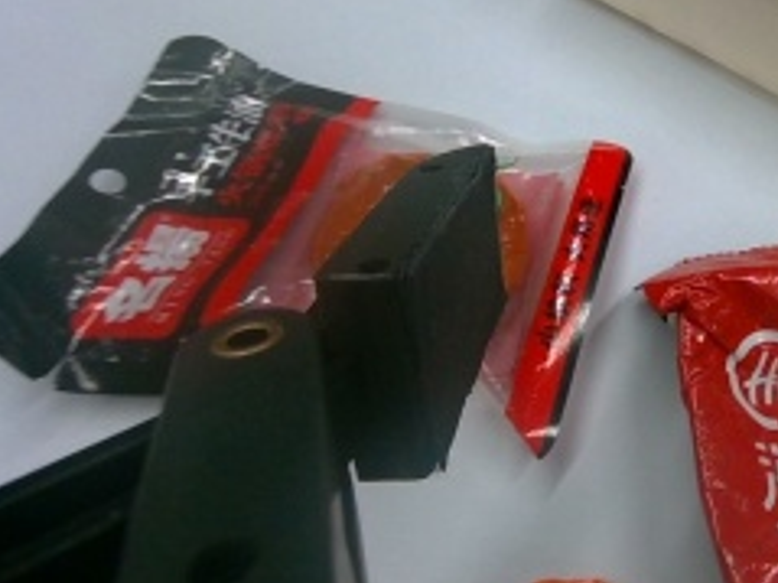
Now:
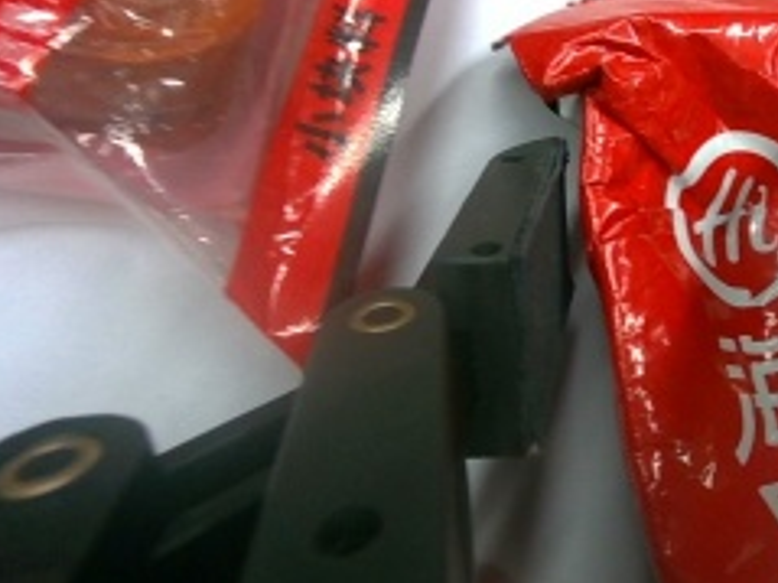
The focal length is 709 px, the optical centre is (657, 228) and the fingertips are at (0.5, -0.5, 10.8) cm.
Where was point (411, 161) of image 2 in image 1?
[591, 349]
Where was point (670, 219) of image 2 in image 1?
[728, 377]
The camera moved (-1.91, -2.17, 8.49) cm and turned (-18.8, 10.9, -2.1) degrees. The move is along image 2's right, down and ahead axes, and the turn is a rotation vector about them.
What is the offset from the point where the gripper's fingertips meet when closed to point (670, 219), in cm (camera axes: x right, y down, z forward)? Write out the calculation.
Match in image 1: (728, 377)
Lens distortion: small
Without the rotation = (728, 377) rotated by (18.8, -10.9, 2.1) degrees = (590, 141)
Parallax in x = 590 - 670 = -80 px
Pixels from centre = 590 - 657 = -67 px
Depth = (focal length * move right - pixels from centre * move ahead) / parallax = (709 * (-1.91) - (-67) * 8.49) / (-80) = (-1354.19 - (-568.83)) / (-80) = -785.36 / (-80) = 9.8 cm
Right of the camera = (x - centre x) * depth / focal length = (670 - 657) * 9.8 / 709 = 0.2 cm
Down from the camera = (y - centre y) * depth / focal length = (219 - 228) * 9.8 / 709 = -0.1 cm
Offset = (right, down, depth) - fingertips = (0.2, -0.1, 9.8) - (0.5, -0.5, 10.8) = (-0.3, 0.4, -1.0) cm
Between the fingers? yes
